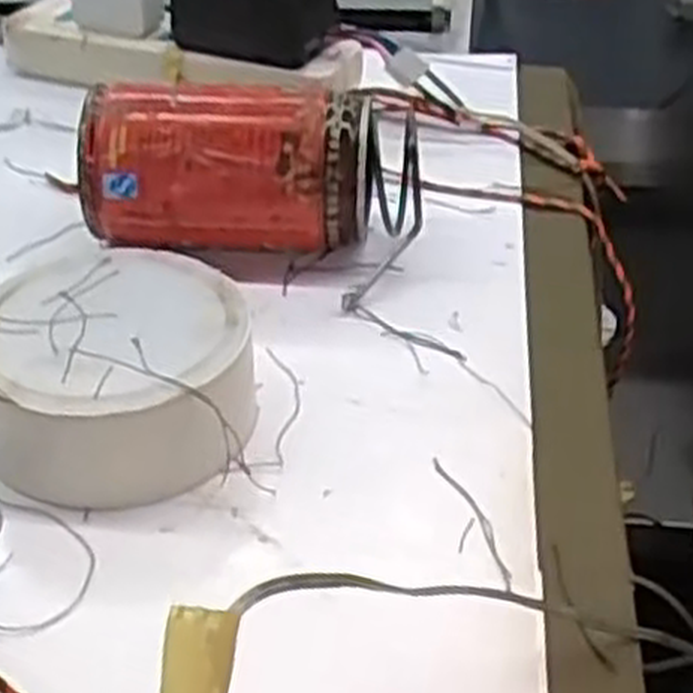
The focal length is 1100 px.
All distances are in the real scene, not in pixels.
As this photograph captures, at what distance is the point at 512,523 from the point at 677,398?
2.929 ft

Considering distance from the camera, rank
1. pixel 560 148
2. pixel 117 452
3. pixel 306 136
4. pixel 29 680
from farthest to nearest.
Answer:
1. pixel 560 148
2. pixel 306 136
3. pixel 117 452
4. pixel 29 680

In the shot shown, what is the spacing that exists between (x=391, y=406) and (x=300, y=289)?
3.31 inches

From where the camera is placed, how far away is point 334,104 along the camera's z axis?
439mm

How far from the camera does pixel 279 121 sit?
0.428 meters

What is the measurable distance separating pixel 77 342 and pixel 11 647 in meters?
0.097

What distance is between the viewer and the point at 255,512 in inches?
13.23

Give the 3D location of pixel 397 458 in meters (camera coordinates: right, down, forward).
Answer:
(0.016, 0.037, 0.357)

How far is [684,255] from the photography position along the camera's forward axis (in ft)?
4.447

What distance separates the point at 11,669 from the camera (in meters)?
0.284

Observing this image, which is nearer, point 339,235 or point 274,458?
point 274,458

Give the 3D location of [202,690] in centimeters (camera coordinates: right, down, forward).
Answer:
(-2.4, 5.8, 18.4)

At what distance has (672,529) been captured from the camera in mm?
1001

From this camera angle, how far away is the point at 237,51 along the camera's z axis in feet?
1.843

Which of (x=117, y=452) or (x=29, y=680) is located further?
(x=117, y=452)

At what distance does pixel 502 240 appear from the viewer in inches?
18.55

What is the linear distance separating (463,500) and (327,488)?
4.3 centimetres

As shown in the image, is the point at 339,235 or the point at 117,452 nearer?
the point at 117,452

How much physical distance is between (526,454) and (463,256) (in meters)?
0.125

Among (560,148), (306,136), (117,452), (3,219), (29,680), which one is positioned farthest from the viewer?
(560,148)

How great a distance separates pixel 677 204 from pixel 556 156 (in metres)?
1.053

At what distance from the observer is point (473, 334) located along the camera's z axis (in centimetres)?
41.2

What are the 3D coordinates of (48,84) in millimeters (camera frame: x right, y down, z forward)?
(-163, -143, 603)
